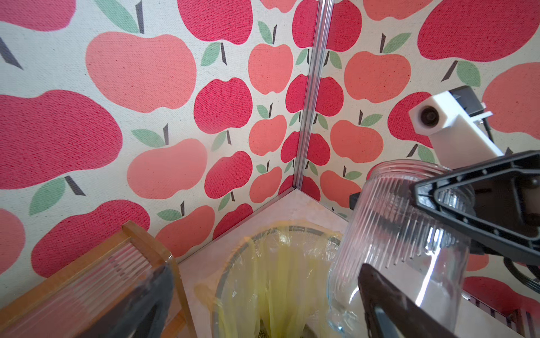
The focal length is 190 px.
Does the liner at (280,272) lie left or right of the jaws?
right
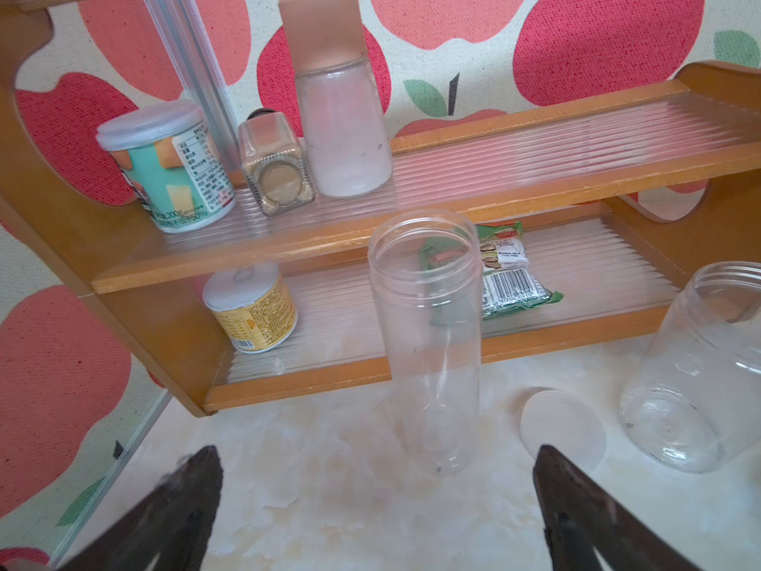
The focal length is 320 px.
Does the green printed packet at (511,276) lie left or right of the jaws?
right
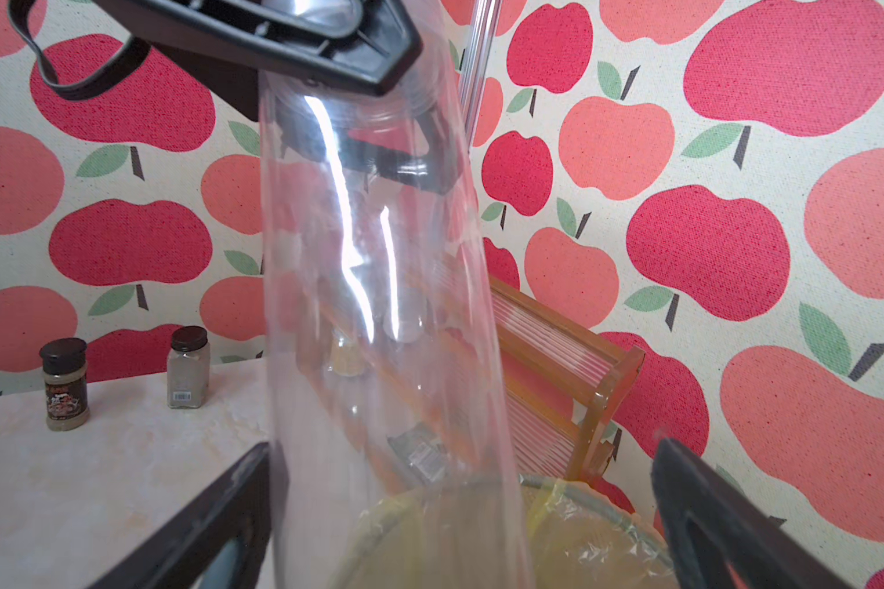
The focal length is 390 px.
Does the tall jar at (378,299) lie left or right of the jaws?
left
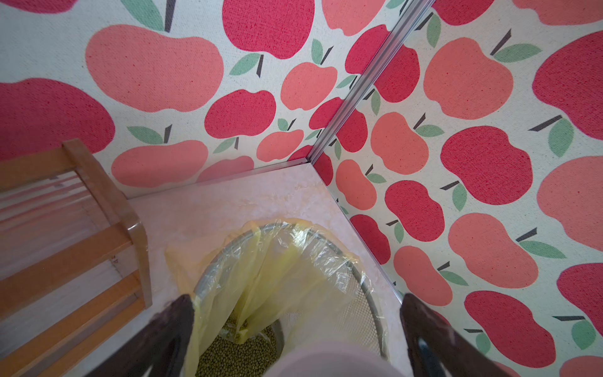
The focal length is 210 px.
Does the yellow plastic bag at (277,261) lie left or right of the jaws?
left
